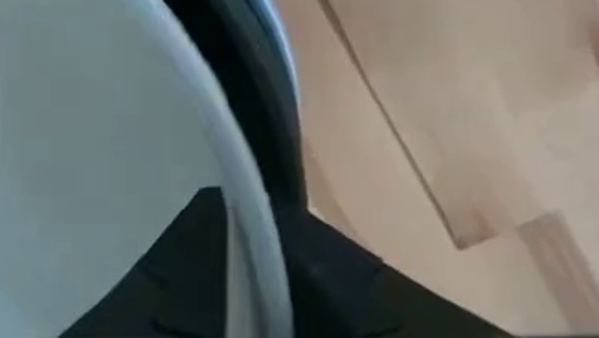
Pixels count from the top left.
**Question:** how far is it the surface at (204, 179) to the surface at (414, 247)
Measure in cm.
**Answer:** 18.5

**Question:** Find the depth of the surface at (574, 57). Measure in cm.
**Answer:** 24.5

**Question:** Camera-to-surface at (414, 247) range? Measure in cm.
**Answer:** 27.6

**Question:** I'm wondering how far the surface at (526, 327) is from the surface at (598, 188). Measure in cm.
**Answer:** 7.0

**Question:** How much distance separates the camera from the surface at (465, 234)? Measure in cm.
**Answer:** 27.3

